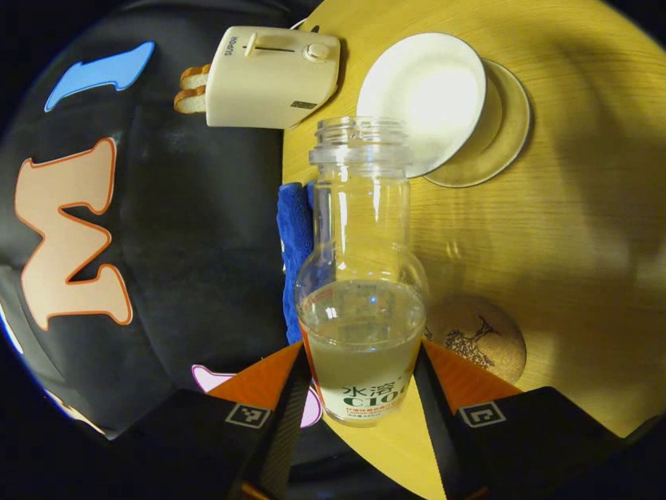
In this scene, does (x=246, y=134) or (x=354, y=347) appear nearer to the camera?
(x=354, y=347)

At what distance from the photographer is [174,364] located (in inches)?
15.75

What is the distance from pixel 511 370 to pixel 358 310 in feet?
0.389

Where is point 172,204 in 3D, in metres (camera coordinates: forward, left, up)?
(0.393, 0.295, 0.088)

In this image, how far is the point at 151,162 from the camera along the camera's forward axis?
0.358 m

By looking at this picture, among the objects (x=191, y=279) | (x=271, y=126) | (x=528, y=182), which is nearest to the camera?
(x=528, y=182)

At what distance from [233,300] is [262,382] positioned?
40.6 cm

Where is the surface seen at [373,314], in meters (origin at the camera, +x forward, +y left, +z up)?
(0.091, -0.015, -0.027)

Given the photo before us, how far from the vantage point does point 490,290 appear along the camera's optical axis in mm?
128

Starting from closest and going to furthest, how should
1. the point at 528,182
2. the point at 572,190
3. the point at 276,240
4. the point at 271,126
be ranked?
the point at 572,190 → the point at 528,182 → the point at 271,126 → the point at 276,240

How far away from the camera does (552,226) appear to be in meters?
0.090

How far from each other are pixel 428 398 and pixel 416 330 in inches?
1.45

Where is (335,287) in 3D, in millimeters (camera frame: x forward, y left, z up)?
(93, -1, -16)

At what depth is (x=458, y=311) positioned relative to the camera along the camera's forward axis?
0.497 feet

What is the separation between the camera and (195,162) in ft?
1.364

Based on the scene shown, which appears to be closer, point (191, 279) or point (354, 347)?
point (354, 347)

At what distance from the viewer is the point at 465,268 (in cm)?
14.3

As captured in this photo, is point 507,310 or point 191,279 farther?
point 191,279

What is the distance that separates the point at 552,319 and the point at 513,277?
37 mm

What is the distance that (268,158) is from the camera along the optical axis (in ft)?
1.570

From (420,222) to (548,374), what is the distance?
0.148 meters

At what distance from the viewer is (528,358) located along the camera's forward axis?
10.4cm

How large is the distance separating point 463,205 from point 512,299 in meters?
0.071
